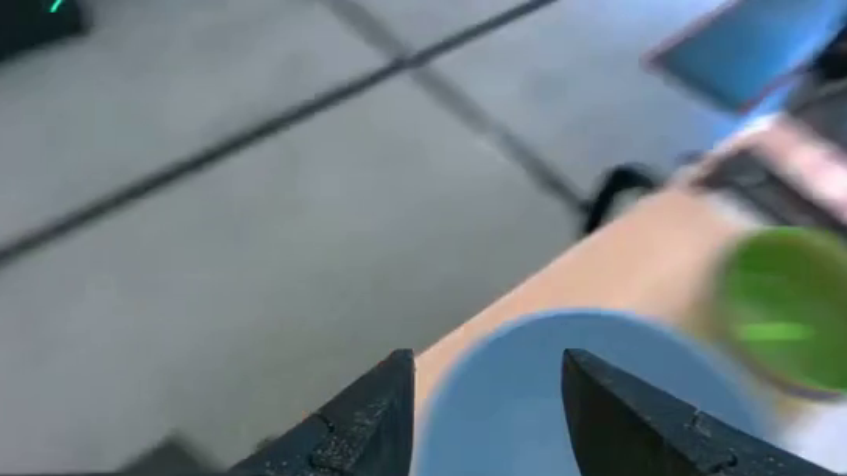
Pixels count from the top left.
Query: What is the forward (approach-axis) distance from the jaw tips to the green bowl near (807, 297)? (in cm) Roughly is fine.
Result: 24 centimeters
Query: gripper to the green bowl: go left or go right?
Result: right
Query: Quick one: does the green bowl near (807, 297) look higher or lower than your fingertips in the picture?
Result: higher
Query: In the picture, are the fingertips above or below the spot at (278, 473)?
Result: above
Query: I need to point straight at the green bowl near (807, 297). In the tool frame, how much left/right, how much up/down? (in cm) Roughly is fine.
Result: right by 25 centimeters, down by 8 centimeters
